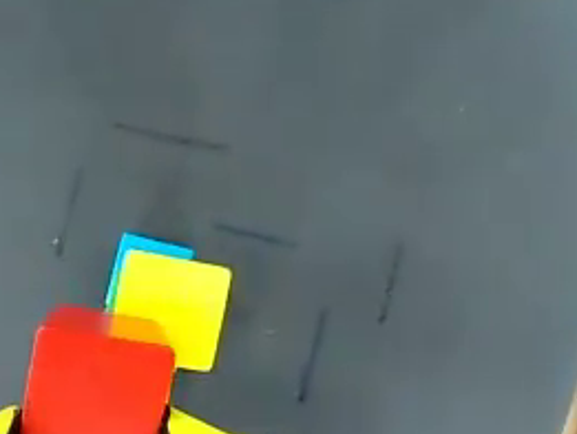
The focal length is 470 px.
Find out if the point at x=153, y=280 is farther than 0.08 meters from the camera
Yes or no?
Yes
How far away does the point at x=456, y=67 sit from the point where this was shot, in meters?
0.256 meters
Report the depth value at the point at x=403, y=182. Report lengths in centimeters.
24.0 centimeters
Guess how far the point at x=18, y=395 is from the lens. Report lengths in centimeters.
18.6 centimeters
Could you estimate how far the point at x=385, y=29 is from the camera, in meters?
0.247 meters
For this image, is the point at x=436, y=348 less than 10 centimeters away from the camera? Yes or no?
No
